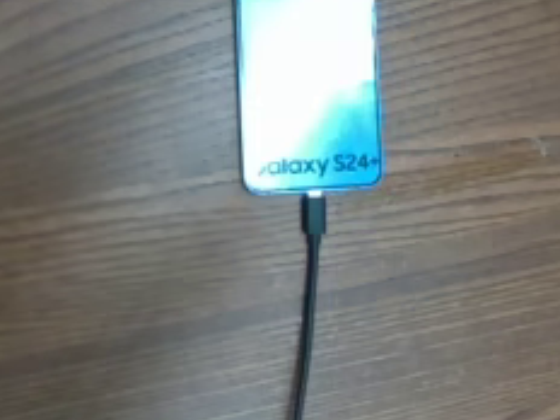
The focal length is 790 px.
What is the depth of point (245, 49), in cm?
41.3
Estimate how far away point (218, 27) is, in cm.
41.8
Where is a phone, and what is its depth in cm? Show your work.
Location: (307, 59)
Endpoints: (236, 46), (374, 40)
Apparent span = sqrt((374 - 236)^2 + (46 - 40)^2) = 138 px
Physical span ≈ 7.5 cm
Distance from the camera = focal length * physical span / apparent span = 790 * 7.5 / 138 = 42.9 cm
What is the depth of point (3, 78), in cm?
39.0
